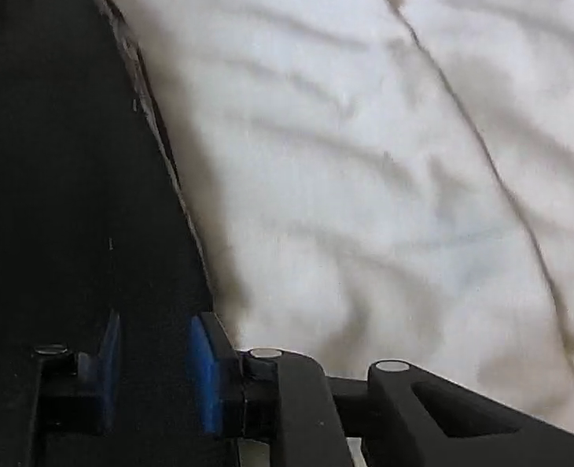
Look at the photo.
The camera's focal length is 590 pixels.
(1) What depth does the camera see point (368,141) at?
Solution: approx. 8.2 in
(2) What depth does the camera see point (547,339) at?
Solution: approx. 6.1 in
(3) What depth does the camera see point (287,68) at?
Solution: approx. 9.3 in
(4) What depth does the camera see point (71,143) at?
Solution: approx. 9.4 in
